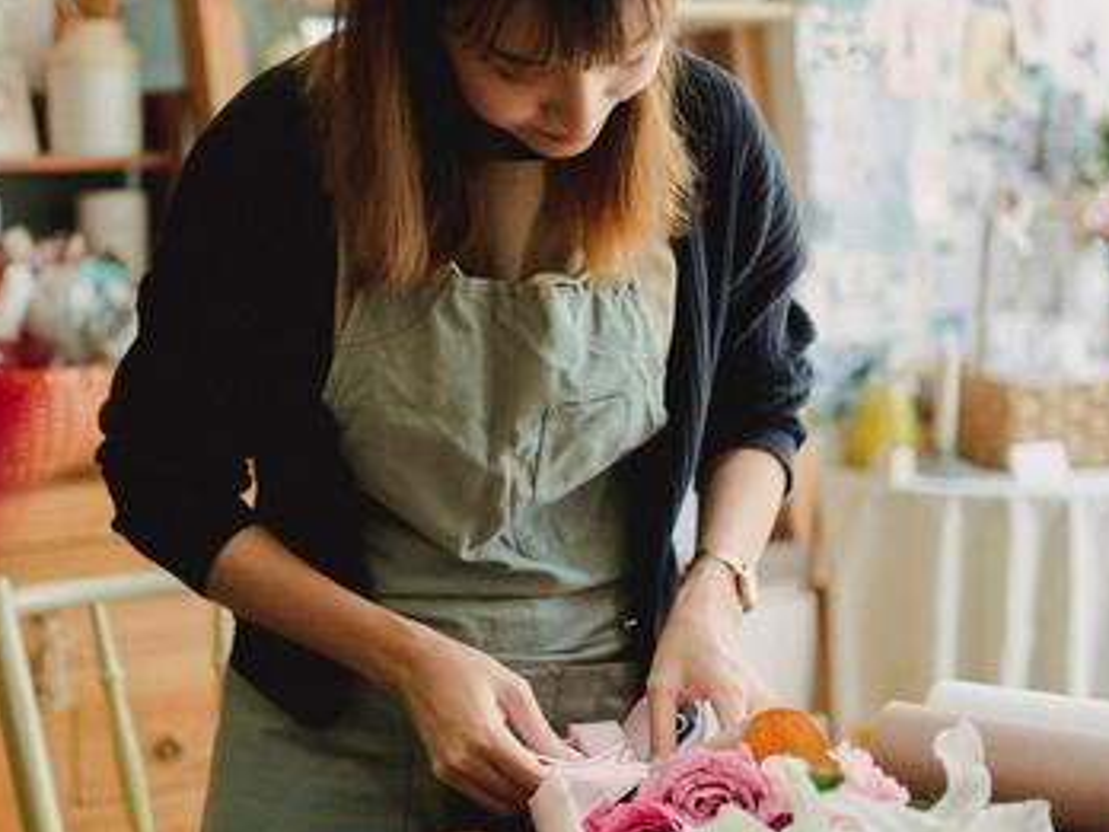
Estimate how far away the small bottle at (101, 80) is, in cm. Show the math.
Edge pixels: (94, 17), (94, 159)
Real size ≈ 23.5 cm
Apparent size = 159 - 17 = 142 px
Focal length ≈ 1940 px
Depth = focal length · real size / apparent size = 1940 · 23.5 / 142 = 321.1 cm
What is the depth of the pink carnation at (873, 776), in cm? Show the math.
Edge pixels: (833, 751), (909, 803)
Real size ≈ 5.3 cm
Apparent size = √((909 - 833)² + (803 - 751)²) = 92 px
Depth = focal length · real size / apparent size = 1940 · 5.3 / 92 = 111.8 cm
